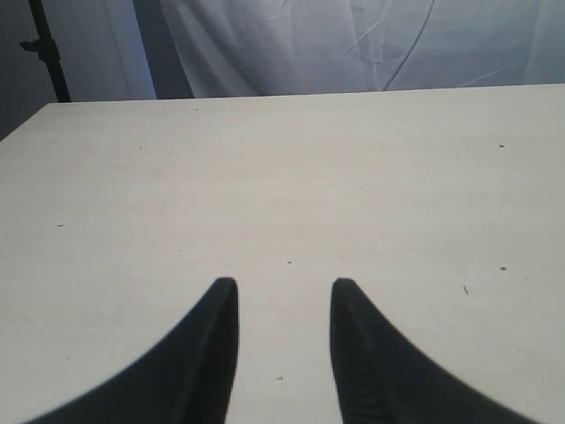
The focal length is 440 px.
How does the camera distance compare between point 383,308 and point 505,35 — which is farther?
point 505,35

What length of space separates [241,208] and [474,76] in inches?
21.77

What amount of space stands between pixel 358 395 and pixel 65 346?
0.296m

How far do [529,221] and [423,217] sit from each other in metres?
0.090

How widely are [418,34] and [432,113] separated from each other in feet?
0.720

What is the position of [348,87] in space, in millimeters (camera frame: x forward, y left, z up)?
(806, -123, 231)

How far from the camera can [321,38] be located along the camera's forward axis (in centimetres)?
75.6

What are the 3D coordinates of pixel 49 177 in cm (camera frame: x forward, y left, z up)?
(51.1, 26.9, 4.0)

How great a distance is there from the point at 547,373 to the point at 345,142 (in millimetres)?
328

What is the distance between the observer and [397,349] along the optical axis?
0.272 ft

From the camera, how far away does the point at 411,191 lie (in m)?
0.445

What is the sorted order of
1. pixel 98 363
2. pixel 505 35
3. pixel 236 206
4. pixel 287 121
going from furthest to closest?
pixel 505 35 → pixel 287 121 → pixel 236 206 → pixel 98 363

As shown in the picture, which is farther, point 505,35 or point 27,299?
point 505,35

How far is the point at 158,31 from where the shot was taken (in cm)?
91.2

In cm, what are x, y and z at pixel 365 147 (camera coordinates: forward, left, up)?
(52.7, -10.0, 7.8)

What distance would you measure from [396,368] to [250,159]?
454 millimetres

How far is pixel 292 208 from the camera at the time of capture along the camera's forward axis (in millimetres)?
436

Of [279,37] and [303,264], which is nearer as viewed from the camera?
[303,264]

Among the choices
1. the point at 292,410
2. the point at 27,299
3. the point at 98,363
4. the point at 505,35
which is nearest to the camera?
the point at 292,410

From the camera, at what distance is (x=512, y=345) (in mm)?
299

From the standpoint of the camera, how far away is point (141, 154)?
21.41 inches

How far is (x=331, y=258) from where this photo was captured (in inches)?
14.80

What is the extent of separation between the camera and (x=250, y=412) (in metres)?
0.274
